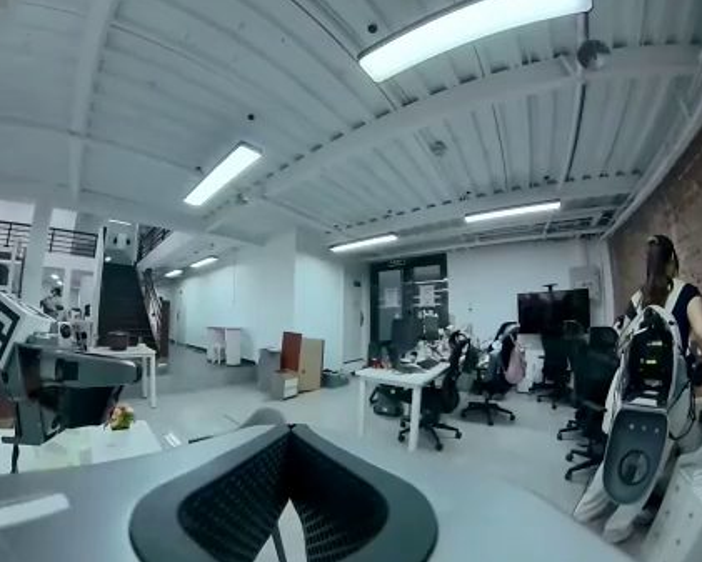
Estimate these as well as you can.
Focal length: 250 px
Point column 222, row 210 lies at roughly 11.0 feet from the camera.
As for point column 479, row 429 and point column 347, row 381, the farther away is point column 347, row 381.
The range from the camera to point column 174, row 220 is 10.7 feet.
